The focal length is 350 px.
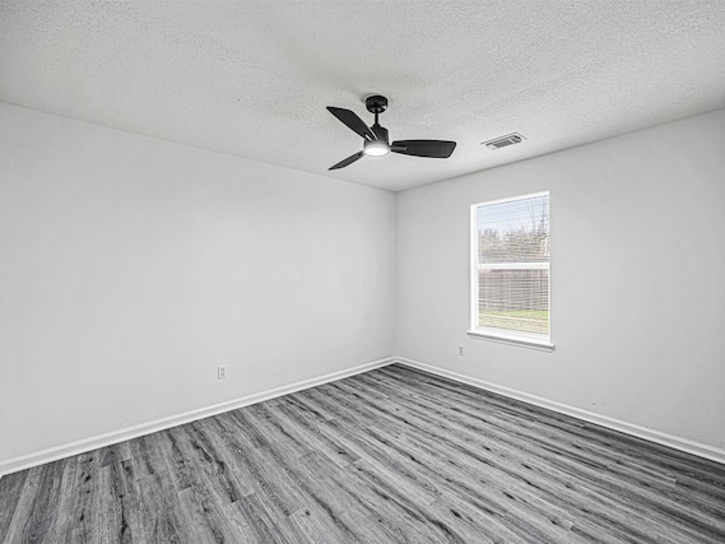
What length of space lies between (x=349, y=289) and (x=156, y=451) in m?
2.68

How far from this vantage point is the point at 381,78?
2.15 meters

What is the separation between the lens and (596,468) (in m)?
2.44

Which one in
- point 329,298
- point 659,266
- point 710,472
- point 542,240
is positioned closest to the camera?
point 710,472

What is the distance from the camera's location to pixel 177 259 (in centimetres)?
333

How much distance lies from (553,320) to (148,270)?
12.6 feet

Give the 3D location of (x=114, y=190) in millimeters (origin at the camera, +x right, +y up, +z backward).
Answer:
(-2056, 677, -2999)

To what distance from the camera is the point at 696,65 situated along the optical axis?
77.5 inches

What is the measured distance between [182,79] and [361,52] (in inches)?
45.4

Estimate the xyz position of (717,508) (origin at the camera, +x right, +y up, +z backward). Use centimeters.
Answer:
(209, -139, -199)

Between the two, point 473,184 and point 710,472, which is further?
point 473,184

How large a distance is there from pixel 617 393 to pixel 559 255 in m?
1.33

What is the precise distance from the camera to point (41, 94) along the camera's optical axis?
2.44 meters

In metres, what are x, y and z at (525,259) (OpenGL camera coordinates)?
(1.82, 0.14, -3.84)

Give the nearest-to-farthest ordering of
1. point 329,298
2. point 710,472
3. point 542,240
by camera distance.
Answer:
point 710,472 → point 542,240 → point 329,298

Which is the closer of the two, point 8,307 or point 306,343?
point 8,307

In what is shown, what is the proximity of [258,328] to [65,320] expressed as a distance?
159 cm

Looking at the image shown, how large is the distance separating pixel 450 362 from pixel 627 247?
2.37 m

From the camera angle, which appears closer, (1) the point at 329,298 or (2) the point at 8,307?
(2) the point at 8,307

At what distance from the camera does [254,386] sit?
3.82m

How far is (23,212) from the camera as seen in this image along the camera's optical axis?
8.59 feet

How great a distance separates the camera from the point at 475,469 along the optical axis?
97.4 inches

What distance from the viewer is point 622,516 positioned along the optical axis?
197cm
